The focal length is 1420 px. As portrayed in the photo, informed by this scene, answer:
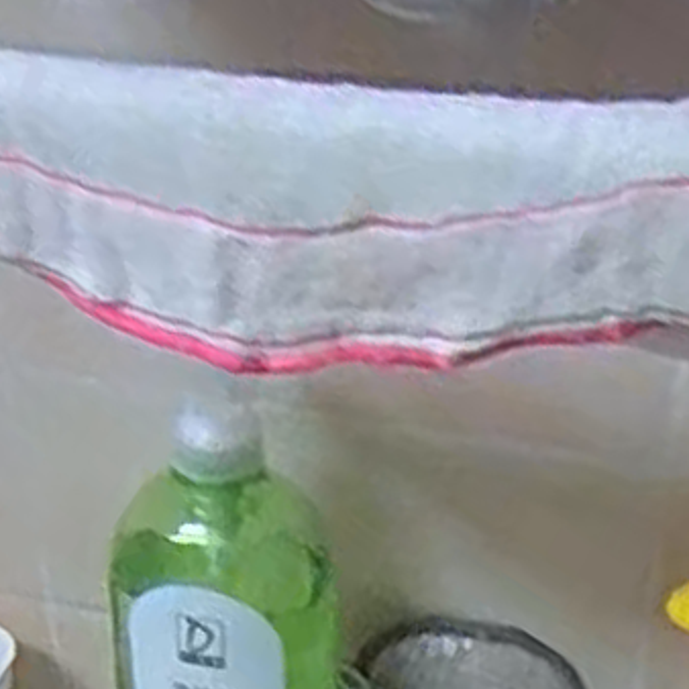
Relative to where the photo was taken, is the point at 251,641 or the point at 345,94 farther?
the point at 251,641

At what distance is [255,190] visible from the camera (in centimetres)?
37.4

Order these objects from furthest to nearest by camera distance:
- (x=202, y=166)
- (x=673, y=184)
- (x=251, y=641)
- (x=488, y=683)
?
(x=488, y=683) > (x=251, y=641) > (x=202, y=166) > (x=673, y=184)

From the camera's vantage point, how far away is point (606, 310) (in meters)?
0.364

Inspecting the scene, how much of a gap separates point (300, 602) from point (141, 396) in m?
0.149

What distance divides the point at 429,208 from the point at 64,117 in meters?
0.104

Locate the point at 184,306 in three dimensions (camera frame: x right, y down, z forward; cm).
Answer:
(-4.4, -1.0, 38.9)

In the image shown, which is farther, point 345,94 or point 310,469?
point 310,469

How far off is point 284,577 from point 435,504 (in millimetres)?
95

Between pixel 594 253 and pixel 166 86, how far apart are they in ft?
0.386

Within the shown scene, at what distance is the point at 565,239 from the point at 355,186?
2.13 inches

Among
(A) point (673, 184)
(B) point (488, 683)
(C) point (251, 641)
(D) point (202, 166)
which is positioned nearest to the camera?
(A) point (673, 184)

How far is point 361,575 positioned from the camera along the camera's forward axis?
67.3 cm

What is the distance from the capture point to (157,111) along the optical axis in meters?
0.376

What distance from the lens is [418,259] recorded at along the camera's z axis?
1.215 feet

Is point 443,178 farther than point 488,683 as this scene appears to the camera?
No

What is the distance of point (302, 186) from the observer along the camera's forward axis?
36.9cm

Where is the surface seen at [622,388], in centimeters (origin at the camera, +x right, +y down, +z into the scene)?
(11.2, 1.8, 58.1)

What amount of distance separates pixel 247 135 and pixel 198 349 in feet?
0.207

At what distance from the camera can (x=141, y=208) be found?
38.2 centimetres

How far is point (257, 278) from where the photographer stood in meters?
0.384

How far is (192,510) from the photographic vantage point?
0.563 m

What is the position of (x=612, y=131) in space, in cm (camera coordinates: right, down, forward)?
(6.3, -5.0, 34.6)
